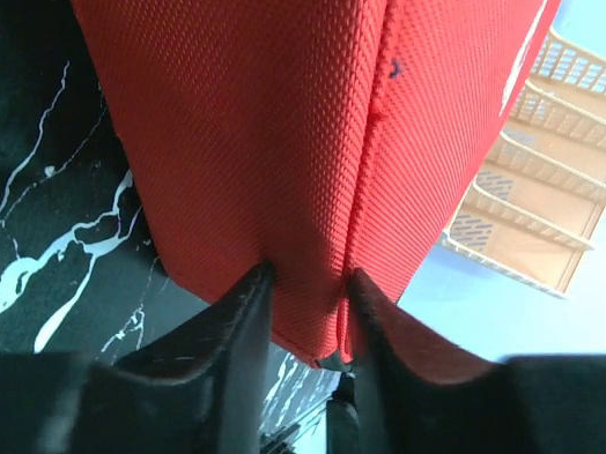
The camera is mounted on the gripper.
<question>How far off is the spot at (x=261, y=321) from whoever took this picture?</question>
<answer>12.1 cm</answer>
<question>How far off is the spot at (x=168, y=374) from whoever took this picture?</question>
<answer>6.4 cm</answer>
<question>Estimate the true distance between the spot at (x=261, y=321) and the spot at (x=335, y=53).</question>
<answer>7.0 cm</answer>
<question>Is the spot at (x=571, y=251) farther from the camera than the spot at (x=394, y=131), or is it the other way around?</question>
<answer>the spot at (x=571, y=251)</answer>
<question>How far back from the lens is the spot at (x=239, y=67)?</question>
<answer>10.1 cm</answer>
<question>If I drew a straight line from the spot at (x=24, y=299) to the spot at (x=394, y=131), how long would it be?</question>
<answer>12.6 cm</answer>
